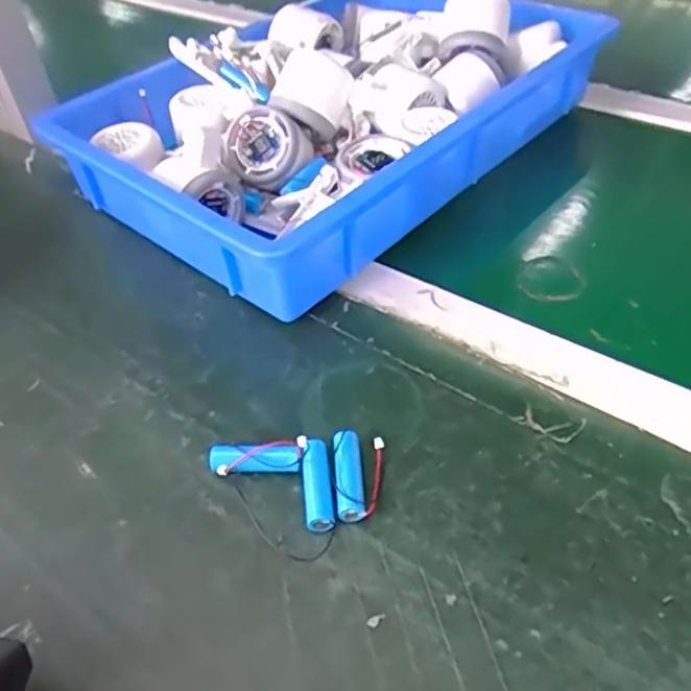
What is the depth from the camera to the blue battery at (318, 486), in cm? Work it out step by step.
Edges: (312, 438), (320, 533)
Physical size across the line of sight: about 5.0 cm
Size in pixels = sqrt((320 - 312)^2 + (533 - 438)^2) = 95 px
Focal length: about 650 px
Depth = focal length * physical size / size in pixels = 650 * 5.0 / 95 = 34.2 cm
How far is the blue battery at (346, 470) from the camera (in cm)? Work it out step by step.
Edges: (345, 430), (352, 522)
Physical size across the line of sight: about 5.0 cm
Size in pixels = sqrt((352 - 345)^2 + (522 - 430)^2) = 92 px
Depth = focal length * physical size / size in pixels = 650 * 5.0 / 92 = 35.3 cm
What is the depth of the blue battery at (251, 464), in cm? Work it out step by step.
Edges: (208, 458), (299, 458)
Physical size across the line of sight: about 5.0 cm
Size in pixels = 299 - 208 = 91 px
Depth = focal length * physical size / size in pixels = 650 * 5.0 / 91 = 35.7 cm
